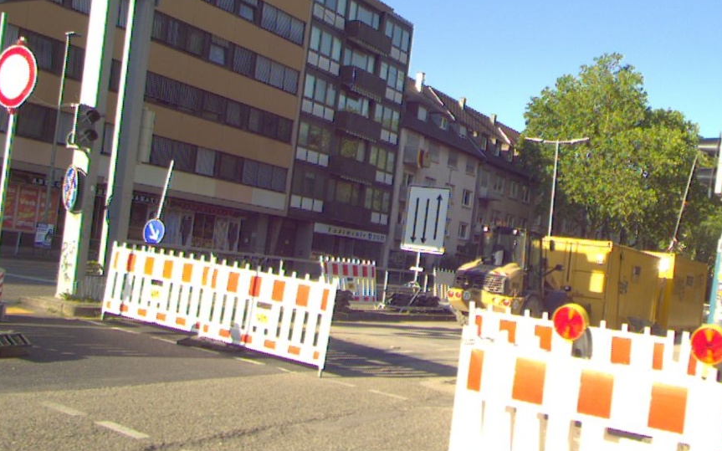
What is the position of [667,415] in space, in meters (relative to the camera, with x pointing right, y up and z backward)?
(1.67, -0.99, -4.34)

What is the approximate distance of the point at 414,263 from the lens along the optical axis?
58.6 metres

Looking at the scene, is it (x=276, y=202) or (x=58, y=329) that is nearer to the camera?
(x=58, y=329)

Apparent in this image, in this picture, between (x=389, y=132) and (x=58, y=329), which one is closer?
(x=58, y=329)

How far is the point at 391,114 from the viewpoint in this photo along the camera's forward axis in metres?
58.9

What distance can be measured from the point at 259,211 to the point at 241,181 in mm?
2143

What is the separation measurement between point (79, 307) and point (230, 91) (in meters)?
34.0

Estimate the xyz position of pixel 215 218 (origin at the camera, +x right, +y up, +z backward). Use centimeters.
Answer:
(-785, 33, -4602)

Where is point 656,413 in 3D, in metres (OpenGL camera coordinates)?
(1.62, -0.99, -4.38)

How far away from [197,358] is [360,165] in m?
44.8

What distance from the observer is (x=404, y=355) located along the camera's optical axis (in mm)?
12694

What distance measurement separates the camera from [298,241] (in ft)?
172

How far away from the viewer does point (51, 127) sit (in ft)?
120

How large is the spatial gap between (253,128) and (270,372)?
38694 mm

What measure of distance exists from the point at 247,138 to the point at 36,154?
42.1 ft

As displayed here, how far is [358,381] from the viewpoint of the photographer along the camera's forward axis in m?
9.61

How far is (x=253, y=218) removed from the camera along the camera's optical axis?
4949 centimetres

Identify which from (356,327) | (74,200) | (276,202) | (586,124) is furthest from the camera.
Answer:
(586,124)

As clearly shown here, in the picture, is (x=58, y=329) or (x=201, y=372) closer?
(x=201, y=372)

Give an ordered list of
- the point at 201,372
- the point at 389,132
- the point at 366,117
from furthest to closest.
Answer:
the point at 389,132 → the point at 366,117 → the point at 201,372

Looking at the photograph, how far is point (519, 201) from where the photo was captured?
79.0 meters

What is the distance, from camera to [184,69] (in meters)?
42.2

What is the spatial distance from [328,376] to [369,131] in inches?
1807
